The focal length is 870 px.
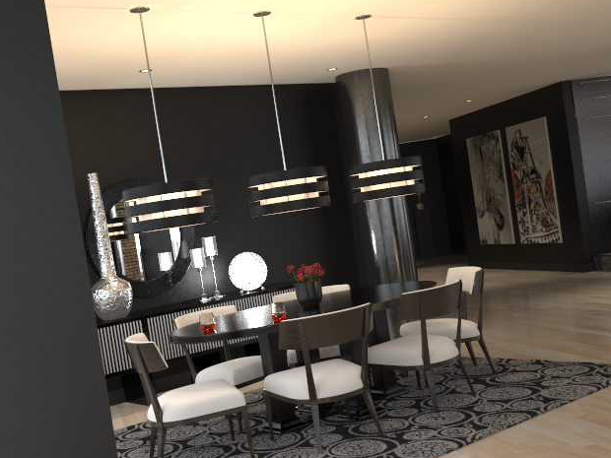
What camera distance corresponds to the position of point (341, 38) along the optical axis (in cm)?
704

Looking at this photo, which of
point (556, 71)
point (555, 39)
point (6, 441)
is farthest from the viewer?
point (556, 71)

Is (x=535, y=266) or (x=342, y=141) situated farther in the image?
(x=535, y=266)

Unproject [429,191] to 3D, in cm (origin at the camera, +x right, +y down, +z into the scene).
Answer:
(287, -86, 2025)

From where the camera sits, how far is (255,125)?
340 inches

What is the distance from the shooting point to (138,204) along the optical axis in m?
5.03

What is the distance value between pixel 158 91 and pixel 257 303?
215 centimetres

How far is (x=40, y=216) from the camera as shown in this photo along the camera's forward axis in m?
1.91

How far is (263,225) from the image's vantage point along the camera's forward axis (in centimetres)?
860

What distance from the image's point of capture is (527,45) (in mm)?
8797

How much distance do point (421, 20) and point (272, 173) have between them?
81.8 inches

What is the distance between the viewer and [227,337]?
5.06m

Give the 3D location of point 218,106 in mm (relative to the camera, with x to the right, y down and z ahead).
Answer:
(-837, -1170, 8394)

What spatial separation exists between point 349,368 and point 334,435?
17.2 inches

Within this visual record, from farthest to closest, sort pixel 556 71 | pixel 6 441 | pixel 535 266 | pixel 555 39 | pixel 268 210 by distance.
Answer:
pixel 535 266 > pixel 556 71 > pixel 555 39 > pixel 268 210 > pixel 6 441

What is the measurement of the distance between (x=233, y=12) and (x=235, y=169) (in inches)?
115

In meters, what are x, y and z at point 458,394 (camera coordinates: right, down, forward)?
(1.04, 1.13, 5.88)

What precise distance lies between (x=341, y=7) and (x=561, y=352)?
10.5 feet

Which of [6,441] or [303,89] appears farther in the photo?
[303,89]

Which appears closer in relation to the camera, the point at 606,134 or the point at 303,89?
the point at 303,89

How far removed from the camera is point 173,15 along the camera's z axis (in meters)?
5.51

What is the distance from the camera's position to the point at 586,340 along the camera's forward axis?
23.8 ft

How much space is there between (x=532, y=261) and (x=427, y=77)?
494cm
